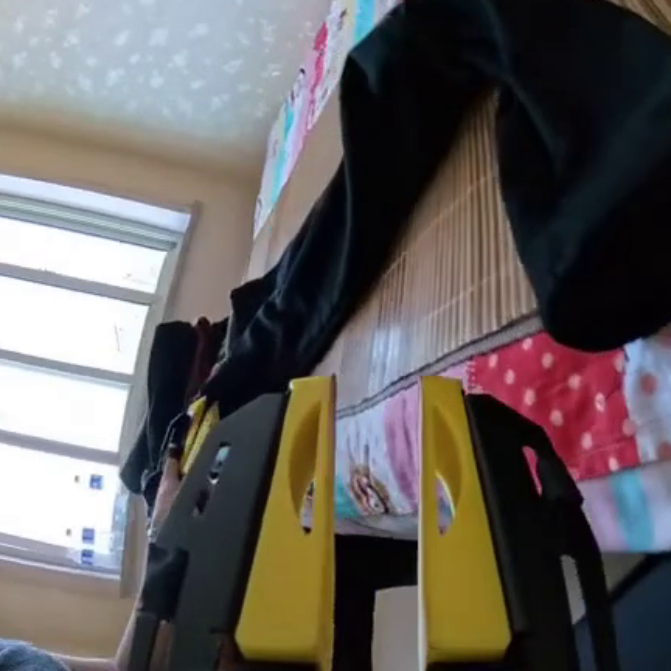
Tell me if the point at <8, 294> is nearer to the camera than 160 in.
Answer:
yes
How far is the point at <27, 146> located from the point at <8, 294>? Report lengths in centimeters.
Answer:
about 70.7 cm
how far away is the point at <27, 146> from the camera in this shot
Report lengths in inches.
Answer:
about 67.4 in
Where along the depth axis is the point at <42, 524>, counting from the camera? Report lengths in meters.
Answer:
about 1.398 m
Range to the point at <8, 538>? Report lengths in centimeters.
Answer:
about 131.5 cm
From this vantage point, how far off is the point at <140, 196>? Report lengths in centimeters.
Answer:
about 188.2 cm
